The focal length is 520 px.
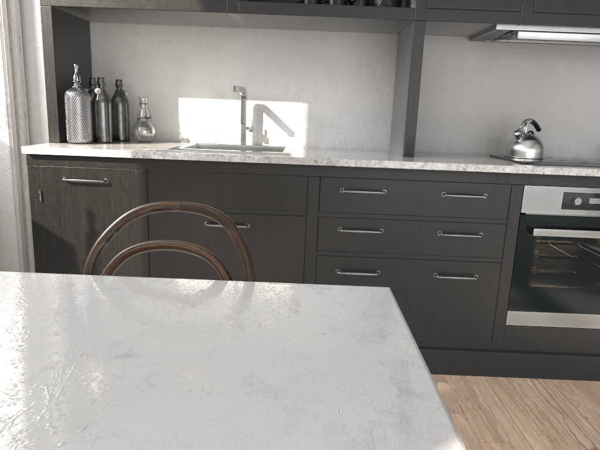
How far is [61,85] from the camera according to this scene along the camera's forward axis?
2337 mm

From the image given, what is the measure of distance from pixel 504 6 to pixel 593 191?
0.86 meters

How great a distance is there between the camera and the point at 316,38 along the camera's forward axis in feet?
8.60

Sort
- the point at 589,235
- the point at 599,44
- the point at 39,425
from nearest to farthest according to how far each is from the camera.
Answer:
1. the point at 39,425
2. the point at 589,235
3. the point at 599,44

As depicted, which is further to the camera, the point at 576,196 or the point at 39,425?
the point at 576,196

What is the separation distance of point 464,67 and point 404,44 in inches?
16.2

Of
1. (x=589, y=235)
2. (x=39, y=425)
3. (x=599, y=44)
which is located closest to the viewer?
(x=39, y=425)

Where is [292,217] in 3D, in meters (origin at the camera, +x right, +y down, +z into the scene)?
(-0.03, -0.05, 2.20)

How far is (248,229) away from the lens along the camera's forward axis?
87.4 inches

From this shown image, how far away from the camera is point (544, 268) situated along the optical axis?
2.24 meters

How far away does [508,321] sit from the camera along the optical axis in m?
2.30

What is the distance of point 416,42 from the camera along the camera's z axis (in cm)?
223

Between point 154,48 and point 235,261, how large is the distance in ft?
4.00

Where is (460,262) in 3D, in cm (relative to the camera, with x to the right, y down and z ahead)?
(69, 14, 224)

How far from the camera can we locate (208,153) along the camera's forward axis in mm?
2139

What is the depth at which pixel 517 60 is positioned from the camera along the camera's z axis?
263 cm

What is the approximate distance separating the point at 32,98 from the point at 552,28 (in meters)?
2.53

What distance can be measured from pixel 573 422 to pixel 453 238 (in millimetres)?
841

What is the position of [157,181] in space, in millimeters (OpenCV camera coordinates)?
(-596, -199, 2179)

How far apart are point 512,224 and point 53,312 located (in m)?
1.87

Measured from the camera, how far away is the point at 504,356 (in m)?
2.32

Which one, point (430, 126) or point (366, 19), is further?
point (430, 126)

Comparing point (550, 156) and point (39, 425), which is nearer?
point (39, 425)
